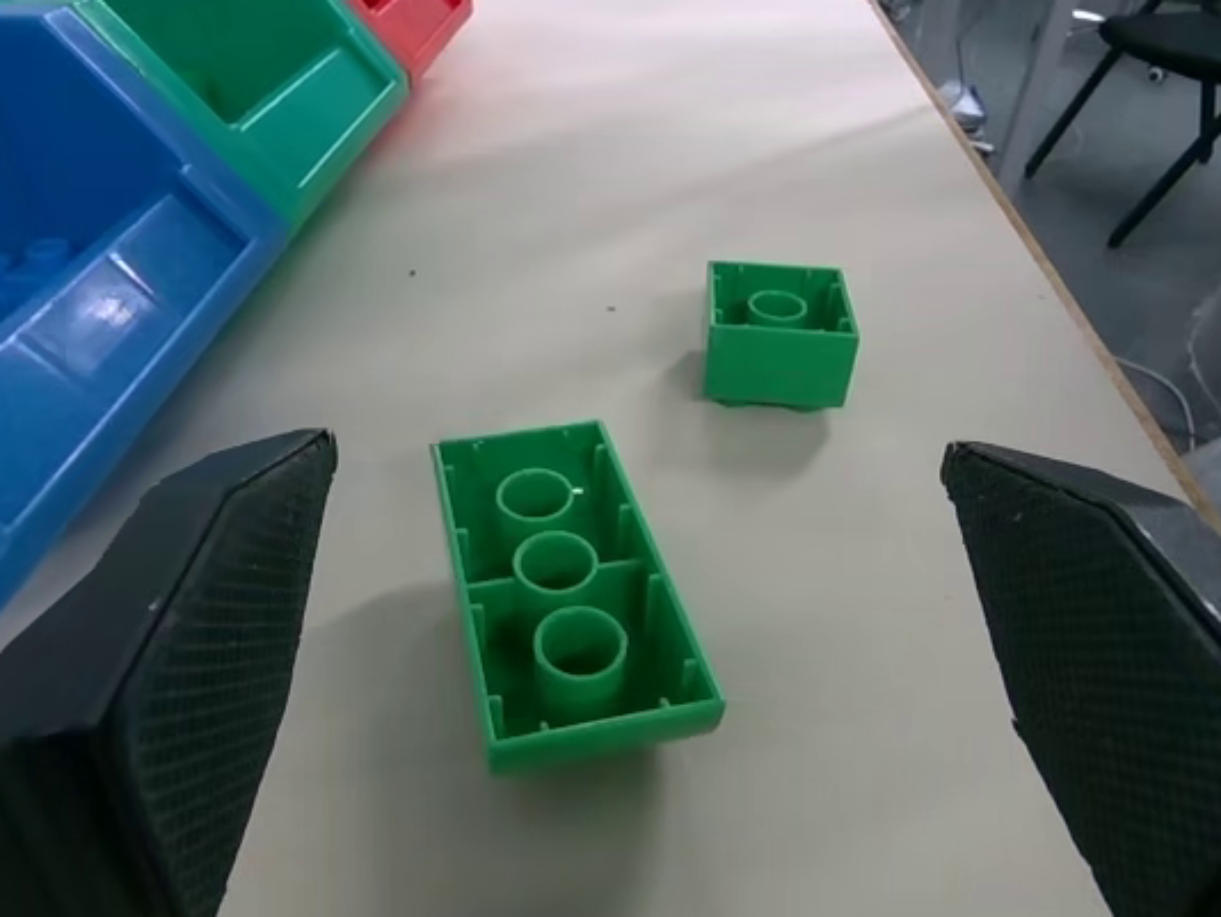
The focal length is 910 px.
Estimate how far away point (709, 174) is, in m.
0.307
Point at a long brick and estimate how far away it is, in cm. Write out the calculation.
Position in the image: (572, 595)
Opposite edges: (460, 608), (665, 570)
Size in pixels = √((665 - 460)² + (608 - 570)²) = 208 px
Actual size ≈ 2.9 cm
Distance from the camera = focal length · actual size / size in pixels = 910 · 2.9 / 208 = 12.7 cm
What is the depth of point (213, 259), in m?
0.178
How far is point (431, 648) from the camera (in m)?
0.150
